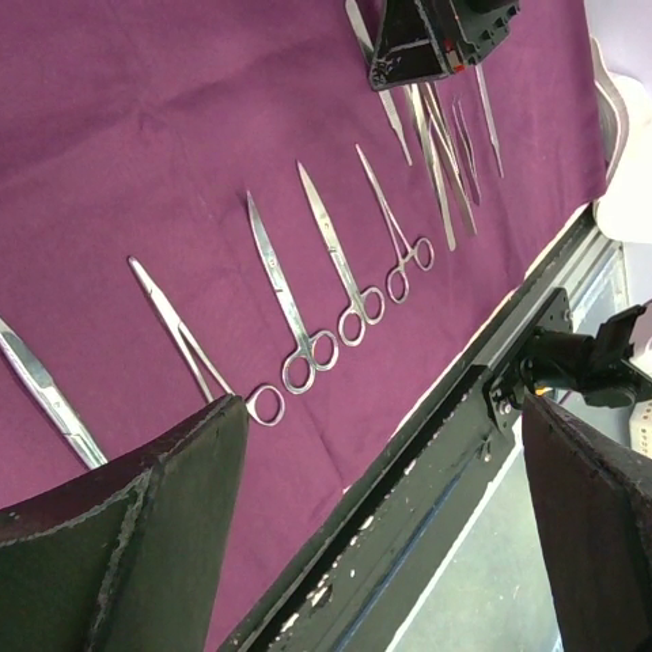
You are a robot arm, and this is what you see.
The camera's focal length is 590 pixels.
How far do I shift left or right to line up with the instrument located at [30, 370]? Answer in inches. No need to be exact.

My estimate is 6 in left.

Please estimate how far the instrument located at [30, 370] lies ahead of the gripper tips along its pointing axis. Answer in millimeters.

Close to 74 mm.

